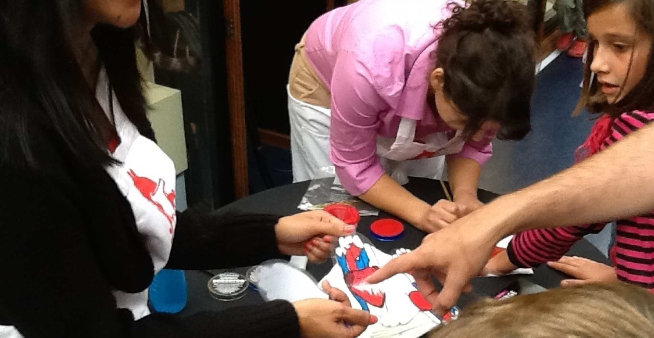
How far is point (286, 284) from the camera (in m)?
1.04
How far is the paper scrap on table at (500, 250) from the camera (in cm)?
109.0
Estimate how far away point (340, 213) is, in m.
1.17
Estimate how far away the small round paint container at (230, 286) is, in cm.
105.3
